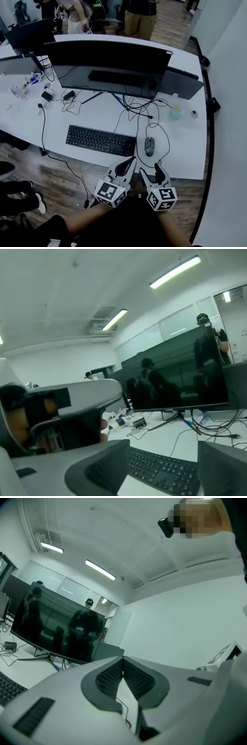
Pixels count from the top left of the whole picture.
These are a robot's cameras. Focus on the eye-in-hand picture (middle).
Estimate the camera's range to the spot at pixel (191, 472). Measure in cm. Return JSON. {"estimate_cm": 22.5}
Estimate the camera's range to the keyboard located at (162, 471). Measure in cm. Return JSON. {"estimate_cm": 28.9}
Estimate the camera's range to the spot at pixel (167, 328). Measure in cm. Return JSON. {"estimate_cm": 296.3}
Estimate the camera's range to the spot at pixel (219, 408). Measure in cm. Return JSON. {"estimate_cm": 44.8}
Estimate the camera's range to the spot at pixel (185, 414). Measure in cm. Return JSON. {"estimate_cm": 55.5}
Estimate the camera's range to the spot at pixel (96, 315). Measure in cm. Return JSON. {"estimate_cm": 416.5}
